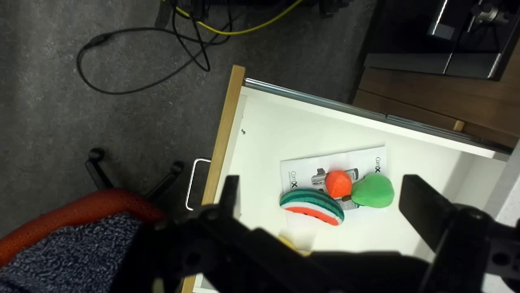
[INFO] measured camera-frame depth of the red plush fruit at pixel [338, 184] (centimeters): 56
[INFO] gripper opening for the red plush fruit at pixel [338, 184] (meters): 0.05
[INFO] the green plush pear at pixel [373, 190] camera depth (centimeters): 56
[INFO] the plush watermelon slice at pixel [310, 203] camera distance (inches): 22
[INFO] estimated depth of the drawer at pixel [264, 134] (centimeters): 57
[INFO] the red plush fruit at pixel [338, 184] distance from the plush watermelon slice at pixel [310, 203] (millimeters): 64
